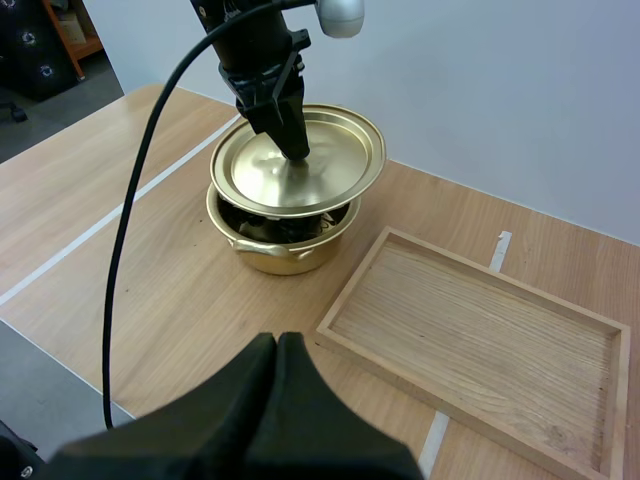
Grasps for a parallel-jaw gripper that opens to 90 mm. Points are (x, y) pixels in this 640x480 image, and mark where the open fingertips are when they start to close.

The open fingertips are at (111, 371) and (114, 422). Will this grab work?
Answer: No

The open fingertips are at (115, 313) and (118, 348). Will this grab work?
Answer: Yes

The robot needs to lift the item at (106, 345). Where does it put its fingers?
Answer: [[92, 373], [127, 373]]

